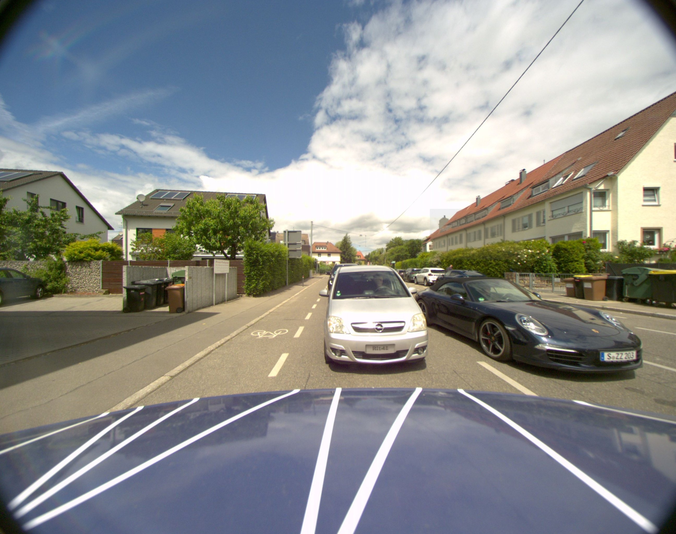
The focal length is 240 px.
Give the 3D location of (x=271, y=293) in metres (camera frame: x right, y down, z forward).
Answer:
(-4.32, 1.51, 15.10)

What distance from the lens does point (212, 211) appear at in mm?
13121

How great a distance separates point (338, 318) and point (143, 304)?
8.59 metres

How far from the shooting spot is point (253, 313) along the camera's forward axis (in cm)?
900

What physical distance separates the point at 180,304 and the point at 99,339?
2.62 m

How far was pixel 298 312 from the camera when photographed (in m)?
9.31

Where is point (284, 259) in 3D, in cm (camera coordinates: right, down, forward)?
(-407, -78, 1757)

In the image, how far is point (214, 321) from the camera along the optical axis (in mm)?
7580

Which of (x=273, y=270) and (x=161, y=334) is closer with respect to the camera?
(x=161, y=334)

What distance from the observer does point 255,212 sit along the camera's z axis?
13601 millimetres

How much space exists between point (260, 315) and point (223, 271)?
3.20m

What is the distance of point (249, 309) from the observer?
32.4ft

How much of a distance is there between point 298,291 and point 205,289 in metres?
7.63

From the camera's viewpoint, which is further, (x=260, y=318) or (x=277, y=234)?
(x=277, y=234)

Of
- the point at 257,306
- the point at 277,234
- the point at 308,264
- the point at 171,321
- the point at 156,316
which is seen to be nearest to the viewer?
the point at 171,321

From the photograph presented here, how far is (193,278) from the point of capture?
861 cm

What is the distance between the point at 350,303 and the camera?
17.7 ft

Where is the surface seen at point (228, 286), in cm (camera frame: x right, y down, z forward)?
(-521, 78, 1113)

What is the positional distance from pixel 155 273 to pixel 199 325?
18.3ft

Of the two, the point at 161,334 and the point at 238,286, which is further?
the point at 238,286

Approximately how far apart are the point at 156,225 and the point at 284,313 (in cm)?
2176

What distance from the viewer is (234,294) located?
11756mm

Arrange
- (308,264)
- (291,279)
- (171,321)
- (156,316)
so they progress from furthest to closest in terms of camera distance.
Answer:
1. (308,264)
2. (291,279)
3. (156,316)
4. (171,321)
